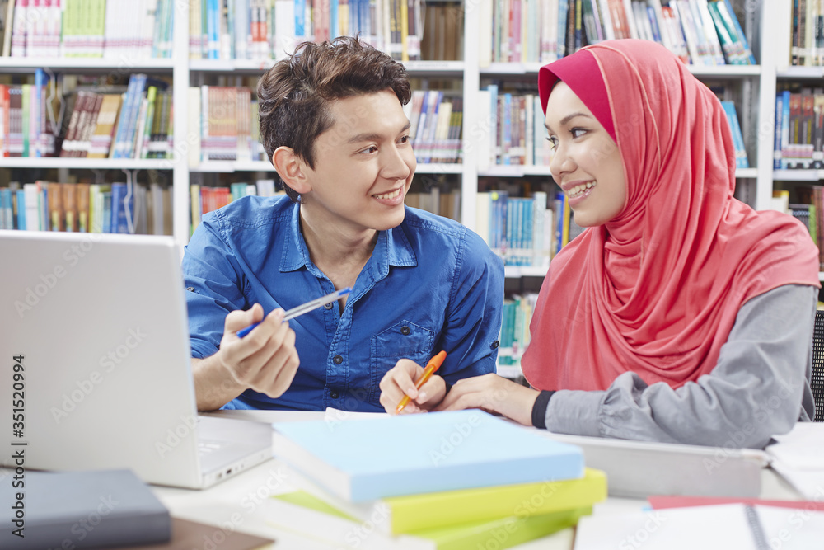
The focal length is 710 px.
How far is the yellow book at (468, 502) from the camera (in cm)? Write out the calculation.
Opposite edges: (303, 488), (606, 486)
Physical size ≈ 26.0 cm
Size in pixels = sqrt((606 - 303)^2 + (488 - 486)^2) = 303 px
Distance = focal length * physical size / size in pixels = 710 * 26.0 / 303 = 60.9 cm
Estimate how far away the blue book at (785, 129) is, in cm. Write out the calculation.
Opposite edges: (786, 90), (783, 168)
Physical size ≈ 27.6 cm
Size in pixels = sqrt((786 - 783)^2 + (168 - 90)^2) = 78 px
Distance = focal length * physical size / size in pixels = 710 * 27.6 / 78 = 251.2 cm
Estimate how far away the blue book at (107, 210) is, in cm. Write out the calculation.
Opposite edges: (107, 191), (106, 233)
Physical size ≈ 15.8 cm
Size in pixels = sqrt((107 - 106)^2 + (233 - 191)^2) = 42 px
Distance = focal length * physical size / size in pixels = 710 * 15.8 / 42 = 267.1 cm
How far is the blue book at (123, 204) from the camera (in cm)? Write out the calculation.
Opposite edges: (123, 183), (121, 233)
Physical size ≈ 19.2 cm
Size in pixels = sqrt((123 - 121)^2 + (233 - 183)^2) = 50 px
Distance = focal length * physical size / size in pixels = 710 * 19.2 / 50 = 272.6 cm
